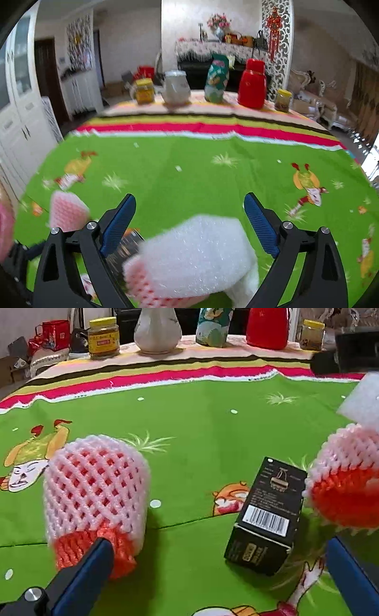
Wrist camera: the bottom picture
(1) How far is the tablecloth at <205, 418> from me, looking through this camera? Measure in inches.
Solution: 13.5in.
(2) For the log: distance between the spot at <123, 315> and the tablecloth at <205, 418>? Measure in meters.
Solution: 1.954m.
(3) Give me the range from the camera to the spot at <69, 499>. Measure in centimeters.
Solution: 14.7cm.
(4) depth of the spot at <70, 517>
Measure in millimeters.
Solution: 144mm.
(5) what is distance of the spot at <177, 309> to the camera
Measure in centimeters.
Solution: 198.1cm.
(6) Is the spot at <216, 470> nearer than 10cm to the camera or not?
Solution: No.
